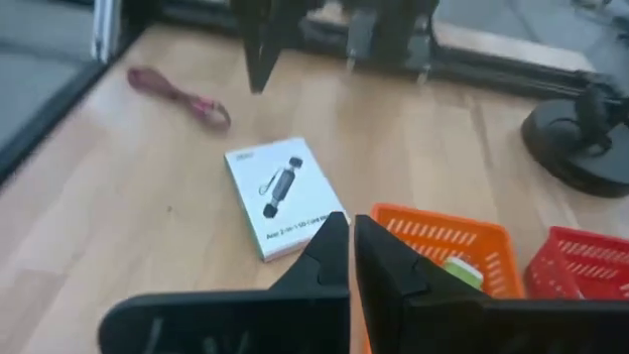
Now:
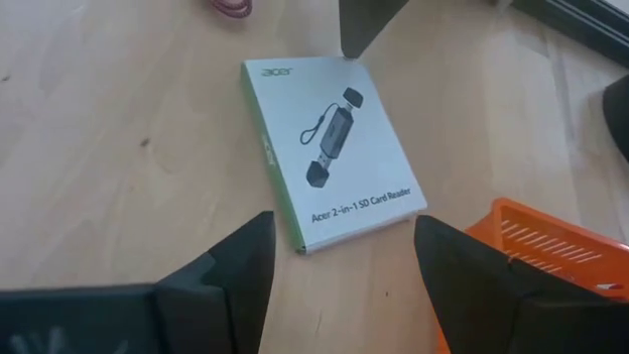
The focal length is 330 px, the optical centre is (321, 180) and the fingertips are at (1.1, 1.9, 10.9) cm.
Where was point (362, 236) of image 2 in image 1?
[302, 244]
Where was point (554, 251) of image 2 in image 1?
[437, 236]
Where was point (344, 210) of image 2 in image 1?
[288, 229]
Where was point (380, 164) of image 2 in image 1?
[314, 199]
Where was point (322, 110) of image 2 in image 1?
[273, 172]
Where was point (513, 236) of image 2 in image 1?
[400, 229]
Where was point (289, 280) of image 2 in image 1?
[258, 280]
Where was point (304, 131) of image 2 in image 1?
[262, 186]
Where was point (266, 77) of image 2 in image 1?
[239, 160]
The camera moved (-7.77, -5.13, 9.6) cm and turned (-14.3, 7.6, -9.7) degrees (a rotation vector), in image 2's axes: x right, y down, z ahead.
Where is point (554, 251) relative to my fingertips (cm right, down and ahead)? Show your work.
Same point in image 1: (437, 236)
Lens distortion: small
Corrected for the turn = (437, 236) rotated by (14.3, -7.6, 9.7) degrees = (385, 167)
Parallax in x = 385 - 554 = -169 px
Pixels from centre = 385 - 321 = 64 px
Depth = (focal length × move right - pixels from centre × move ahead) / parallax = (330 × (-7.77) - 64 × 9.6) / (-169) = (-2564.1 - 614.4) / (-169) = -3178.5 / (-169) = 18.8 cm
Right of the camera ≈ 13.5 cm
Down from the camera ≈ 4.1 cm
From the fingertips = (right, down, depth) - fingertips = (13.5, 4.1, 18.8) - (1.1, 1.9, 10.9) = (12.4, 2.2, 7.9) cm
Between the fingers? no
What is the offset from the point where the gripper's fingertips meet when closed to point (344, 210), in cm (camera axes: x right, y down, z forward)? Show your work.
Same point in image 1: (288, 229)
Lens distortion: small
Corrected for the turn = (288, 229) rotated by (14.3, -7.6, 9.7) degrees = (242, 136)
Parallax in x = 242 - 344 = -102 px
Pixels from centre = 242 - 321 = -79 px
Depth = (focal length × move right - pixels from centre × move ahead) / parallax = (330 × (-7.77) - (-79) × 9.6) / (-102) = (-2564.1 - (-758.4)) / (-102) = -1805.7 / (-102) = 17.7 cm
Right of the camera = (x - centre x) × depth / focal length = (344 - 321) × 17.7 / 330 = 1.2 cm
Down from the camera = (y - centre y) × depth / focal length = (210 - 180) × 17.7 / 330 = 1.6 cm
From the fingertips = (right, down, depth) - fingertips = (1.2, 1.6, 17.7) - (1.1, 1.9, 10.9) = (0.1, -0.3, 6.8) cm
Between the fingers? no
